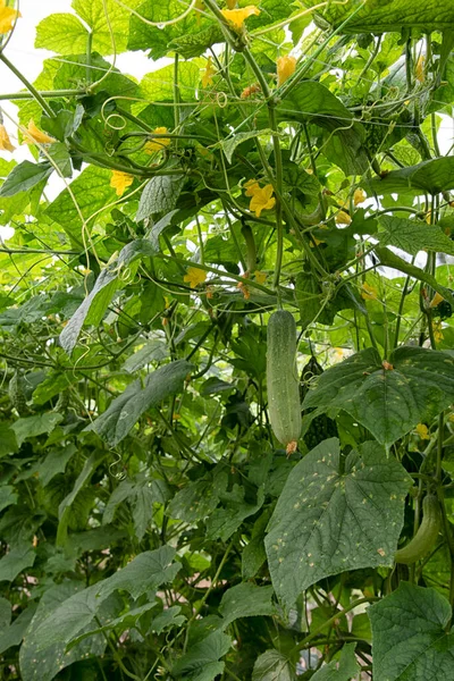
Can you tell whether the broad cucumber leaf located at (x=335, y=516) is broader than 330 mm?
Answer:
nope
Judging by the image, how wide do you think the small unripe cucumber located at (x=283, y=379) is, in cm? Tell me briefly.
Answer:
Measured across, the small unripe cucumber located at (x=283, y=379) comes to 3.3 cm.
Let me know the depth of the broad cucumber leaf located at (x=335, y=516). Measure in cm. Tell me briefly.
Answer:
The broad cucumber leaf located at (x=335, y=516) appears at a camera distance of 110.9 cm.
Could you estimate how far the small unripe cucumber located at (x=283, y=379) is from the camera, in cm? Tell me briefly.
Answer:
The range from the camera to the small unripe cucumber located at (x=283, y=379) is 115.4 cm.
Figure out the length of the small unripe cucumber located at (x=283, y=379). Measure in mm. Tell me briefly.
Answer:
Lengthwise, the small unripe cucumber located at (x=283, y=379) comes in at around 153 mm.
